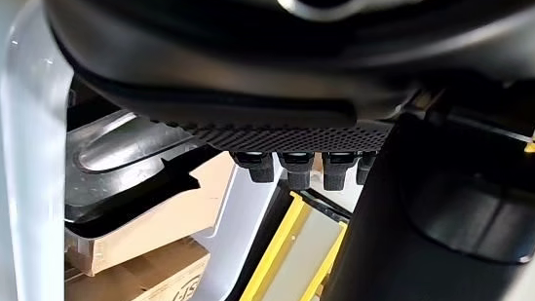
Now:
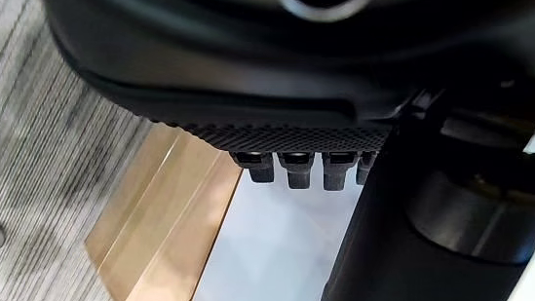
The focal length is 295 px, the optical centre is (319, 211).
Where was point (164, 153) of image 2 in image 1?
out of view
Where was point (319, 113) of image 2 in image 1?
on the gripper
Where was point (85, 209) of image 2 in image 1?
out of view
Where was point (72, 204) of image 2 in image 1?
out of view
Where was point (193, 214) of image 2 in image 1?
out of view
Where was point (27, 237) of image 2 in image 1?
out of view
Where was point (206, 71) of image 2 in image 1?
on the gripper
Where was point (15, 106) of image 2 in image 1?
out of view
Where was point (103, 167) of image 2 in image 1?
out of view
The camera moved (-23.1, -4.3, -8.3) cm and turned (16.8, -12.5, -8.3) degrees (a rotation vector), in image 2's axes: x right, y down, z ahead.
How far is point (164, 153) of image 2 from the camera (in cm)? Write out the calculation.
Match in image 1: out of view, so can't triangulate
Depth ~ 49.9 cm
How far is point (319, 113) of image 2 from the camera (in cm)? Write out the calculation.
Match in image 1: it moves with the camera, so can't triangulate
Depth ~ 5.5 cm
